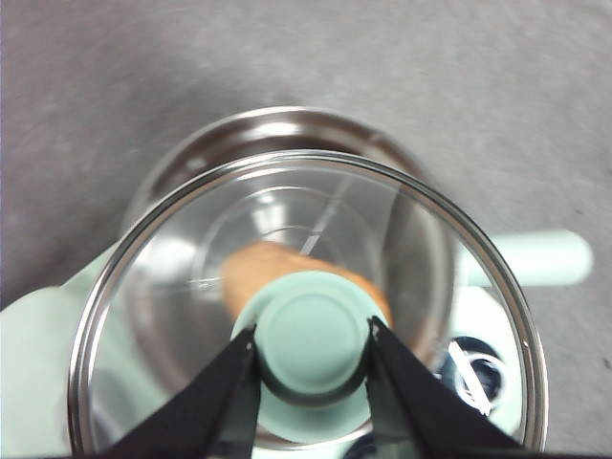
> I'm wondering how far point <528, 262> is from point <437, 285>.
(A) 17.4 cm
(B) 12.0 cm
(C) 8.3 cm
(C)
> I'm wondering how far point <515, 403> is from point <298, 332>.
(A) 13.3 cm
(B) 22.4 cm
(B)
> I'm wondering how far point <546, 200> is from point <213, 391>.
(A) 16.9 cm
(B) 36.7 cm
(B)
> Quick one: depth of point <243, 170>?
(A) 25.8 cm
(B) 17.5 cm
(B)
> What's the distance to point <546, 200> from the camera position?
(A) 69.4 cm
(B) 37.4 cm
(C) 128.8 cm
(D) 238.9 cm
(B)
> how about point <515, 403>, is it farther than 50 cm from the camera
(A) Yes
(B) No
(B)
